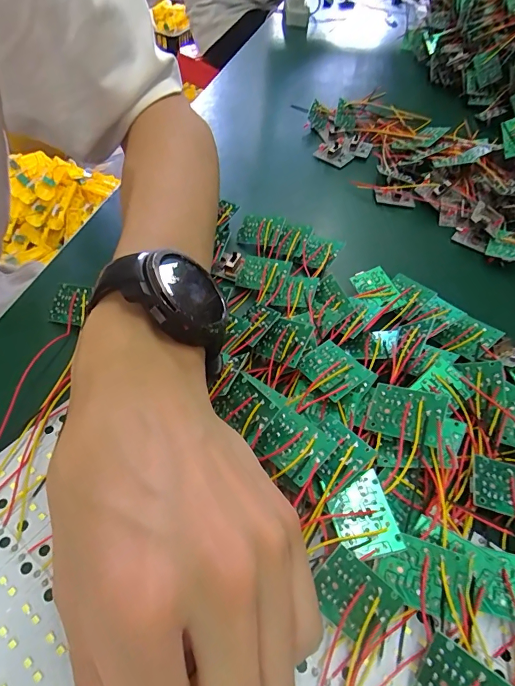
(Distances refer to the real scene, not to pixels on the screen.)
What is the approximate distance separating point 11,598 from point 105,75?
0.971ft

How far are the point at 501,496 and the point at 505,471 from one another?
0.014 metres

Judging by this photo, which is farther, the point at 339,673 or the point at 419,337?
the point at 419,337

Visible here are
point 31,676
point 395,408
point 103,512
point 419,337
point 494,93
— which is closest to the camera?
point 103,512

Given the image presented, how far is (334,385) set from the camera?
20.9 cm

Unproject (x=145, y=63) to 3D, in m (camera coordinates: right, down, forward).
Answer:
(-0.075, -0.185, 0.267)

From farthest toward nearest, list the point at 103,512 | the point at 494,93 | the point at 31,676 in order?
the point at 494,93 > the point at 31,676 > the point at 103,512

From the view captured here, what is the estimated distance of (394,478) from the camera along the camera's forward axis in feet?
0.618

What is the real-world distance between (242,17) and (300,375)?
4.697ft

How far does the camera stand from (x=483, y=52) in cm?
53.4

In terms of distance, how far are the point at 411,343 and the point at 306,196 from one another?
26.7cm

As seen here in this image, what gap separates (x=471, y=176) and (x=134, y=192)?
0.328m

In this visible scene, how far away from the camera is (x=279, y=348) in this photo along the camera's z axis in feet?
0.744

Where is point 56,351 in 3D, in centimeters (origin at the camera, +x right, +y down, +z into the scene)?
(-12.4, 0.6, 23.6)

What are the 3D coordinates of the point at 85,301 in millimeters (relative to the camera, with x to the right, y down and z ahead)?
(-108, -26, 242)

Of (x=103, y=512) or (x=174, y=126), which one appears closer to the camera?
(x=103, y=512)

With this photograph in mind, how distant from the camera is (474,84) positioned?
1.778 feet

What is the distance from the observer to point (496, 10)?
55.2cm

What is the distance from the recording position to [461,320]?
0.865 ft

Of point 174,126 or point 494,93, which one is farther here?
point 494,93

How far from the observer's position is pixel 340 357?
8.62 inches

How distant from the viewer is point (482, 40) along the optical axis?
54.8cm

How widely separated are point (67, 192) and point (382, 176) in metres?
1.140
